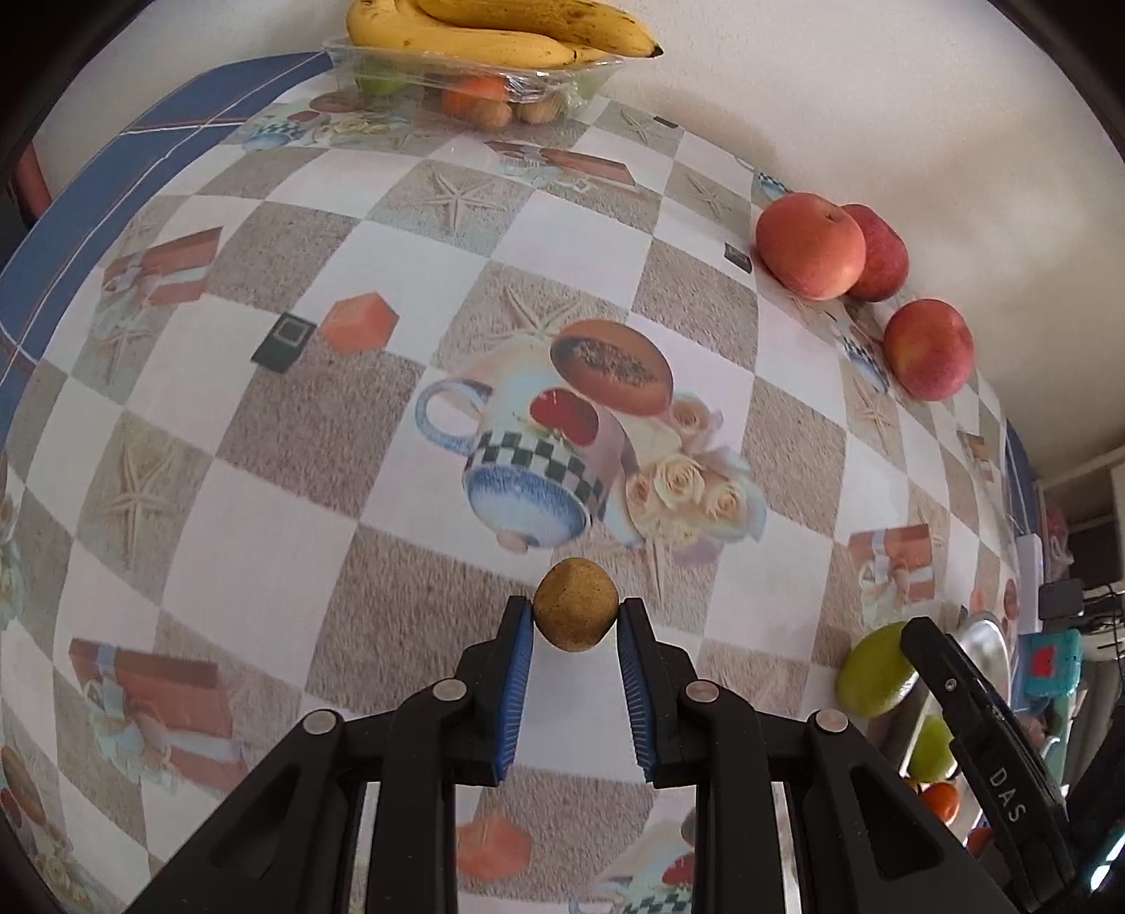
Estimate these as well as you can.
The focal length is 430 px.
- After a quarter turn counterclockwise, is the green fruit at (877,677) below or above the small round brown fruit at (576,601)?
- above
- If the camera image is displayed rotated a half-turn, which side, right or left, would the green fruit at (877,677) be on relative to the small round brown fruit at (576,601)?
- left
